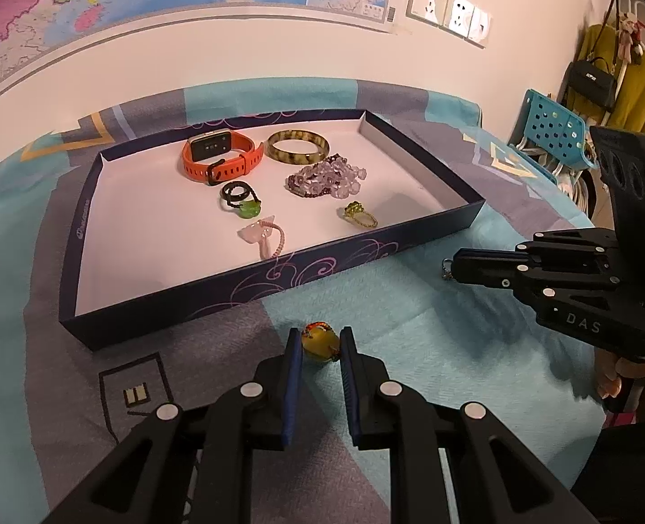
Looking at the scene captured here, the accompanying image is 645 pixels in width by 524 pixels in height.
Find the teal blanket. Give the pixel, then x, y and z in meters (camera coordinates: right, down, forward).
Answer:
[429,336], at (0.062, 0.043, 0.148)

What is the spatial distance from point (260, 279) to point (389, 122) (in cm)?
31.1

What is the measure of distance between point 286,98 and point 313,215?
234mm

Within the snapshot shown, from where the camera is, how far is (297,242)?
0.18 metres

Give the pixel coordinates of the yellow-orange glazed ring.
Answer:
(319, 346)

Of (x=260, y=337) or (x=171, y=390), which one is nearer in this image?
(x=171, y=390)

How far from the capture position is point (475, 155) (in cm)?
34.4

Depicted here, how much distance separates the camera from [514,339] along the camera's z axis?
0.15 meters

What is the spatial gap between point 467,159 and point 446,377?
1.004 ft

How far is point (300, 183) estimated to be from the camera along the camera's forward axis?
214 millimetres

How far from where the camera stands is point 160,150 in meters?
0.21

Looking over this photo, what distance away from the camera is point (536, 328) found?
0.16 m

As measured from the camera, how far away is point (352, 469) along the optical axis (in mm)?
97

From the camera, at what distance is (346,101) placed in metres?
0.37

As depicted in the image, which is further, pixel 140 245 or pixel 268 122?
pixel 268 122

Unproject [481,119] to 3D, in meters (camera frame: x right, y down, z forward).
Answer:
(0.383, -0.343, 0.523)

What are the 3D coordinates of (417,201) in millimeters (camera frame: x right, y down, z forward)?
(85, -54, 233)

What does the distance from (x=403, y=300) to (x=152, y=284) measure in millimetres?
151

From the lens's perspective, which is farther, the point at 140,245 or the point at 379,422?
the point at 140,245
